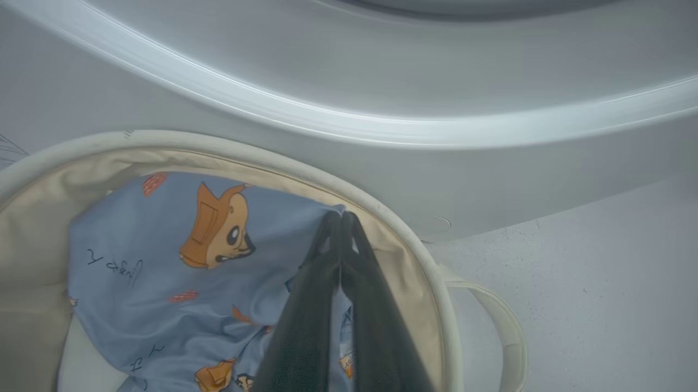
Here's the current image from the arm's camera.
The camera is separated from the spot at (55, 31) by 12 cm.
Relative to the camera, the spot at (630, 179) sits at a depth of 20 cm.
From the viewpoint of this photo, the spot at (630, 126) is 14 cm away.
The distance from the camera to the spot at (486, 79) comes out to 15 cm.
The spot at (441, 20) has a depth from the camera of 12 cm.
